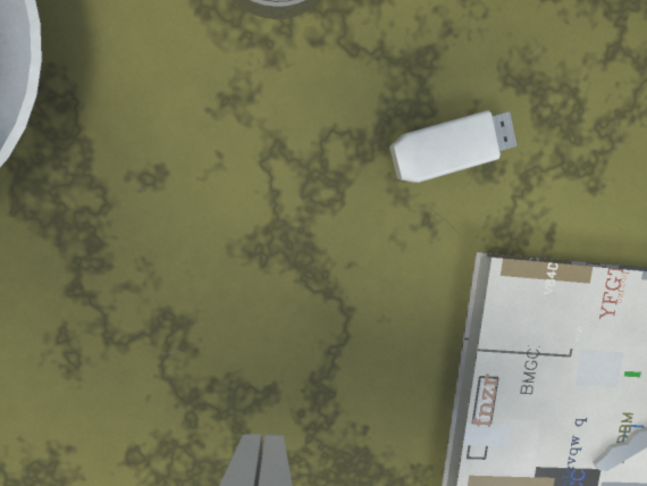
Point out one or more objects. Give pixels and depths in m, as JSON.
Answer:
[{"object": "plug", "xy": [452, 145], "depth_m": 0.193}, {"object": "book", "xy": [565, 395], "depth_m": 0.208}]

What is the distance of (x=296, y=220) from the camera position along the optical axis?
201 millimetres

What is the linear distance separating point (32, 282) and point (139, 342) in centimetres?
4.7

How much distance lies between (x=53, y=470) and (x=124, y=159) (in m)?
0.13

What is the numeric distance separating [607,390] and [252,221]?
0.17 metres

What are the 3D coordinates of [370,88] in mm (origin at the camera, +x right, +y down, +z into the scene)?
(19, -62, 197)

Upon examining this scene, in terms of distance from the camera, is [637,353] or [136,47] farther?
[637,353]

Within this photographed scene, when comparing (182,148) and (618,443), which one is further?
(618,443)

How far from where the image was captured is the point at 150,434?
0.20 meters

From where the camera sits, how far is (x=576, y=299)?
0.664 ft

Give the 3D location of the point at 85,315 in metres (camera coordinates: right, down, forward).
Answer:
(-0.095, 0.029, 0.196)

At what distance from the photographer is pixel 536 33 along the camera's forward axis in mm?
202

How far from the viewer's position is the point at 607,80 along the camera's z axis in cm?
20.8

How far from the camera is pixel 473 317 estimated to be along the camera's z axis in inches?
8.32

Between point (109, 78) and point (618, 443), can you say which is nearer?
point (109, 78)

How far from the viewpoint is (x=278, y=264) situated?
20.2cm

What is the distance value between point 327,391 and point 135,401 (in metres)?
0.08

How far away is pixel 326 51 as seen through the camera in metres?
0.19
